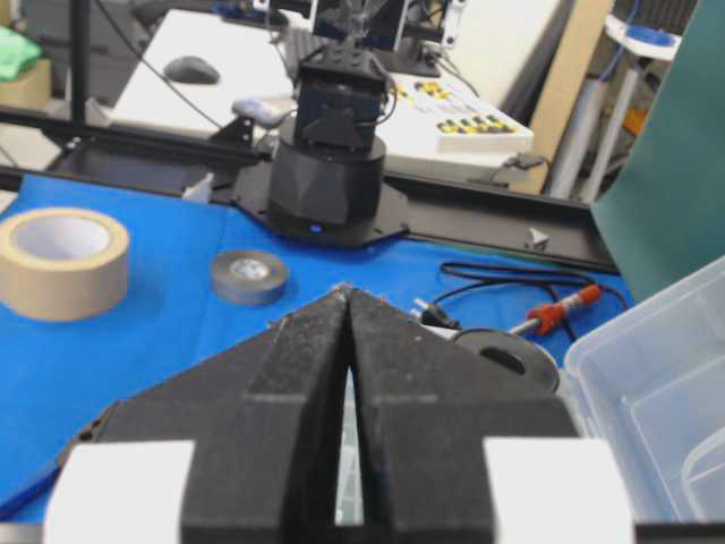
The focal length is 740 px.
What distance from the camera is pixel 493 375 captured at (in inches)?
3.92

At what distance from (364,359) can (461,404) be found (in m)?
0.02

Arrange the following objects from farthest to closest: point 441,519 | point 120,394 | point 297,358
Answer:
1. point 120,394
2. point 297,358
3. point 441,519

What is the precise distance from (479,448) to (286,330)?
2.06 inches

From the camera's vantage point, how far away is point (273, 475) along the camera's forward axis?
78mm

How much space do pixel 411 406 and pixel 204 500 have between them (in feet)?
0.09

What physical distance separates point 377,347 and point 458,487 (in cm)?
4.1

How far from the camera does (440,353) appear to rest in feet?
0.36

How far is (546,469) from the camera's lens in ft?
0.25

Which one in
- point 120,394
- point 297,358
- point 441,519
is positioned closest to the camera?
point 441,519

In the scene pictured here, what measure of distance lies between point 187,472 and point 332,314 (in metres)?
0.06

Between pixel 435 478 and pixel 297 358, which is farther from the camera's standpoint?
pixel 297 358

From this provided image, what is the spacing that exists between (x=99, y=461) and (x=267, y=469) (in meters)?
0.02

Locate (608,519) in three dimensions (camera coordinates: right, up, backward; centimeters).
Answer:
(2.6, -2.5, -7.7)

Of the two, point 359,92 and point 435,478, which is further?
point 359,92

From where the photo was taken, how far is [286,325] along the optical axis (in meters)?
0.13

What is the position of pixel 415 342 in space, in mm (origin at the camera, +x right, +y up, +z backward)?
(9, -10, -117)

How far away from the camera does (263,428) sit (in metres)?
0.08

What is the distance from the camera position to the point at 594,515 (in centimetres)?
7.6

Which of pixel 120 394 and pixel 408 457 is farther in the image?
pixel 120 394

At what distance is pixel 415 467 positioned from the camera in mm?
78

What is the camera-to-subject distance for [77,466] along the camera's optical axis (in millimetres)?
78

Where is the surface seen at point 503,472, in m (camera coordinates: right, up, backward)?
(0.015, -0.020, -0.077)
